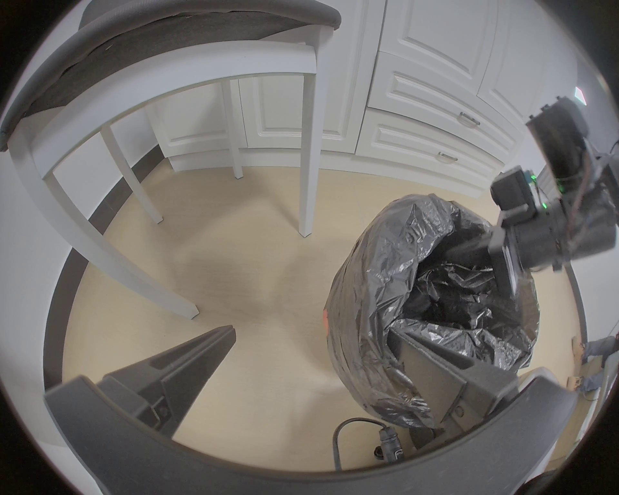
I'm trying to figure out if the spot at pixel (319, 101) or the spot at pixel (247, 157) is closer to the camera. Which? spot at pixel (319, 101)
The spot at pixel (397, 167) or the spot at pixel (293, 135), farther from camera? spot at pixel (397, 167)
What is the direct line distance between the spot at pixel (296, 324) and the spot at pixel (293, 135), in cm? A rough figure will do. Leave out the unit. 59
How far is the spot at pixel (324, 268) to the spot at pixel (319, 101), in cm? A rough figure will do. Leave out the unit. 33
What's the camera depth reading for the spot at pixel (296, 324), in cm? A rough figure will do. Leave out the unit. 32
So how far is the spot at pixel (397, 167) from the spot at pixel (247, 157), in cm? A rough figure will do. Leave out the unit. 62
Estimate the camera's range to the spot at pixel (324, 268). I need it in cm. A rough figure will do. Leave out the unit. 39
